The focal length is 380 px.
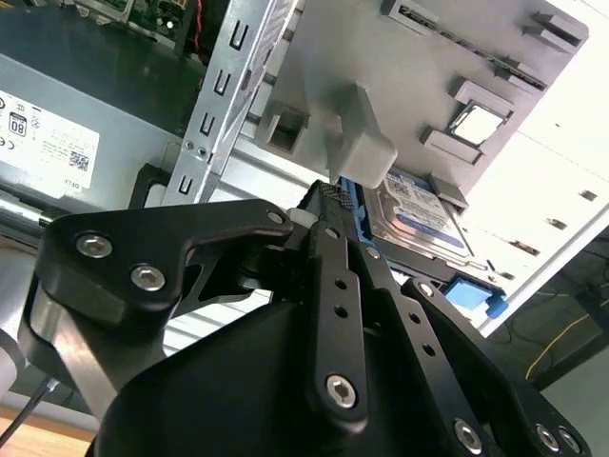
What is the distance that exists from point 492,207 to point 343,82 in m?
0.21

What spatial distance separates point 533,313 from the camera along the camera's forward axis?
156.8cm

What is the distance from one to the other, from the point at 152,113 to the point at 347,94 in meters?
0.18

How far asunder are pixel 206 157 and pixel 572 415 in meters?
2.09

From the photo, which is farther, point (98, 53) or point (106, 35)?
point (106, 35)

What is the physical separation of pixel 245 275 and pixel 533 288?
17.94 inches

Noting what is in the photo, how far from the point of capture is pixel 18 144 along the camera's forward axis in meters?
0.21

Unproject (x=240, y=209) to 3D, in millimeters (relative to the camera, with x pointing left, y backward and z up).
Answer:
(18, -108, 5)

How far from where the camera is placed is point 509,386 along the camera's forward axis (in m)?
0.09

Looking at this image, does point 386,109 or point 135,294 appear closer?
point 135,294

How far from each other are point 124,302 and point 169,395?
1.9cm

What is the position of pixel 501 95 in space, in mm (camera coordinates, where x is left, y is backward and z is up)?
(-174, -326, 114)

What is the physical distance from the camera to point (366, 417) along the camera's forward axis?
61 mm

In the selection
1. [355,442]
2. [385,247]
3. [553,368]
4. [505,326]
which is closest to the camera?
[355,442]

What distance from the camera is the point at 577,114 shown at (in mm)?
343

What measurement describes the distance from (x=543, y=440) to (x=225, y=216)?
0.09 m

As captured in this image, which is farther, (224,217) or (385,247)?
(385,247)

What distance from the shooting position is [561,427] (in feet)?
0.27

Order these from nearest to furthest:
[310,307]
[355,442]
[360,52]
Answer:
[355,442]
[310,307]
[360,52]

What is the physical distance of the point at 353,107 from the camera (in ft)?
0.98

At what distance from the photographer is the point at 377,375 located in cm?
8.0

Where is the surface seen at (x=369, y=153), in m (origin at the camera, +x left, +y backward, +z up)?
(-0.038, -0.217, 0.042)

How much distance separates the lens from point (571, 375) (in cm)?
170.3
